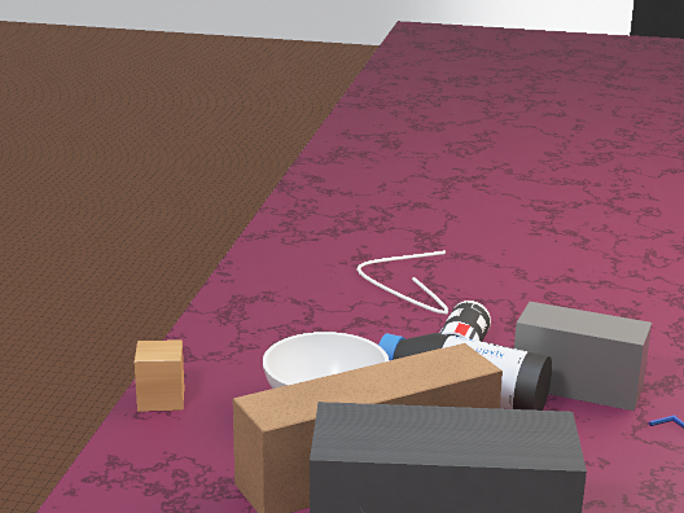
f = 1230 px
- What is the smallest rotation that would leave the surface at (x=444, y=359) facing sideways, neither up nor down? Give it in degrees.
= 90
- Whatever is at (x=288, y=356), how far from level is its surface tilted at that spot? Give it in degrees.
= 67
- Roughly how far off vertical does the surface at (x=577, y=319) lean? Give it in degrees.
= 90
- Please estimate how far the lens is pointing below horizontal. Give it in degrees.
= 23
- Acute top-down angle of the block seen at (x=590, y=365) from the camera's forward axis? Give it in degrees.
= 69
